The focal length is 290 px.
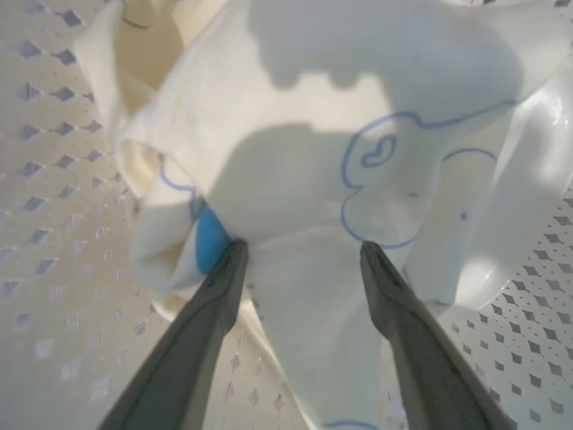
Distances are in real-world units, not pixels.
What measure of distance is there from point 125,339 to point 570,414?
0.202 meters

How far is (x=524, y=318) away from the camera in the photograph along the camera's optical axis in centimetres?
15.3

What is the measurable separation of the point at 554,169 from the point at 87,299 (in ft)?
0.830

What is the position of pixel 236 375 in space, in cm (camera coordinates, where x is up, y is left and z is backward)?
(-8.1, 2.5, -15.1)

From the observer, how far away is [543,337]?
14.2cm

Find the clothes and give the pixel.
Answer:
[307,149]

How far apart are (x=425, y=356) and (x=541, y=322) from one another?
0.135 metres

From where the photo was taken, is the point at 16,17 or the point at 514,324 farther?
the point at 514,324

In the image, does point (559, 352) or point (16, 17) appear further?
point (559, 352)

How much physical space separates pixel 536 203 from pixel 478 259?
4.7 centimetres

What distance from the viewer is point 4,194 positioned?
117mm

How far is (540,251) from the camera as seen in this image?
156 mm

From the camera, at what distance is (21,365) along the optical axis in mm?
108

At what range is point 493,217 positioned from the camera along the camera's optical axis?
17.3cm

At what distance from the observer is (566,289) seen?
0.460 ft

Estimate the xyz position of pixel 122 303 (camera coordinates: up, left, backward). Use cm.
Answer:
(-4.2, 7.6, -14.2)

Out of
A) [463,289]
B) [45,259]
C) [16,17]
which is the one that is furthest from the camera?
[463,289]

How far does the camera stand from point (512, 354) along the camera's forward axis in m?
0.148
